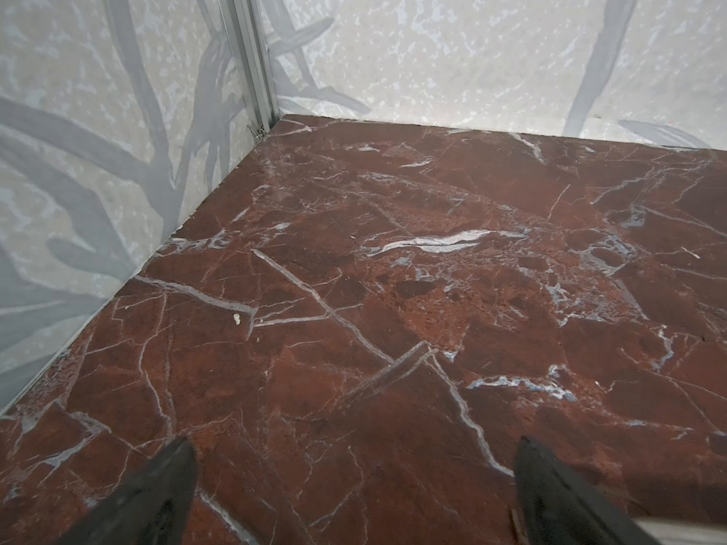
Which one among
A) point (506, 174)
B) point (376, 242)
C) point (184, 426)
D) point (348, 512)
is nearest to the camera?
point (348, 512)

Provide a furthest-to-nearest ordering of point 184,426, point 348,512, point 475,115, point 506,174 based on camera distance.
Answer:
point 475,115 > point 506,174 > point 184,426 > point 348,512

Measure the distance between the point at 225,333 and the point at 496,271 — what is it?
18.9cm

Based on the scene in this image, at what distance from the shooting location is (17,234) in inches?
8.71

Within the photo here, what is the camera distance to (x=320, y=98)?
1.432ft

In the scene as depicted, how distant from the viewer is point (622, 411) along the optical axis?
172 millimetres

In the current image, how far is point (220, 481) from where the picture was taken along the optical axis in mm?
155

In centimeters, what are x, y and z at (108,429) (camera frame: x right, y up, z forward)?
(-13.7, -7.9, 17.1)

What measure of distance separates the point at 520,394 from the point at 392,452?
0.249ft

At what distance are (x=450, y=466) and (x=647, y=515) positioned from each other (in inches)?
3.19

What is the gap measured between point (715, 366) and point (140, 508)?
270mm

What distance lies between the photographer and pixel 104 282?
288mm

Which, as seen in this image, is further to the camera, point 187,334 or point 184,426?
point 187,334

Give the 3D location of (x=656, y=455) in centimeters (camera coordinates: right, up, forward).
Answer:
(13.8, -8.1, 15.8)

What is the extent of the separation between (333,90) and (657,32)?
0.338 m

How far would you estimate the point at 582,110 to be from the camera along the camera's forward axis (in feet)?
1.221

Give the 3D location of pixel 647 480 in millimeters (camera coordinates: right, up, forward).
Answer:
(128, -88, 152)

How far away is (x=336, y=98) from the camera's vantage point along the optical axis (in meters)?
0.432

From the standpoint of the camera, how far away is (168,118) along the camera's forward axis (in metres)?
0.325

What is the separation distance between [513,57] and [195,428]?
0.429 meters

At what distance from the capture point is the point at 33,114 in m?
0.220

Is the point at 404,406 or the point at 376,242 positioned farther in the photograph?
the point at 376,242

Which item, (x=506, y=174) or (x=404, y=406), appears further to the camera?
(x=506, y=174)
